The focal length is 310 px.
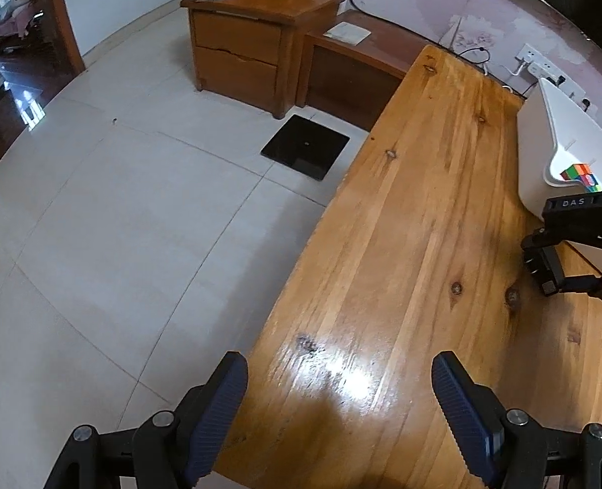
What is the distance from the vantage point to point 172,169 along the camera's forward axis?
1029 mm

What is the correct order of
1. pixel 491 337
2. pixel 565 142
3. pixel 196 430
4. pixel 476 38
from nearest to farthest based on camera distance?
pixel 196 430 < pixel 491 337 < pixel 565 142 < pixel 476 38

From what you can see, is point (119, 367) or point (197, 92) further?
point (197, 92)

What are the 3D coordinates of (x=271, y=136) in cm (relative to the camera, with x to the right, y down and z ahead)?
(-11.8, -41.7, 112.2)

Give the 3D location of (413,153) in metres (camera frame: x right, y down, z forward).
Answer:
(0.114, -0.097, 0.293)

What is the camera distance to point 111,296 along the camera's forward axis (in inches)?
32.59

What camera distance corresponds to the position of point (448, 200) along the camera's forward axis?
0.895ft

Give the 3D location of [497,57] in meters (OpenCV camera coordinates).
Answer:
(0.760, -0.803, 0.881)

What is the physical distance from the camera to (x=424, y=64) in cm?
38.5

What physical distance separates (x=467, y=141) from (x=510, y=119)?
5.78 inches

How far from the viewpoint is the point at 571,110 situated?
1.003 feet

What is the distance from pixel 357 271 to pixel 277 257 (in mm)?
705

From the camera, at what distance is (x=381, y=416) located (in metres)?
0.19

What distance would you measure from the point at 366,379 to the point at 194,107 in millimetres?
1290

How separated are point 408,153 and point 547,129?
0.18 m

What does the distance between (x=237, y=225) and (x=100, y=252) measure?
496mm

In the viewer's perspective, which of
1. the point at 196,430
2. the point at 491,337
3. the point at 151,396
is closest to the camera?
the point at 196,430

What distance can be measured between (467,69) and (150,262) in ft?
3.15

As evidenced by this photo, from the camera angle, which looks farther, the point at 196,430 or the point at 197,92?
the point at 197,92

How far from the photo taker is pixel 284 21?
0.76 meters

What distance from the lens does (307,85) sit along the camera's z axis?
1108mm

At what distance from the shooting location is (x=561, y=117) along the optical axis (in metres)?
0.33

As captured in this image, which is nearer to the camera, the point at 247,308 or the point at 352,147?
the point at 247,308
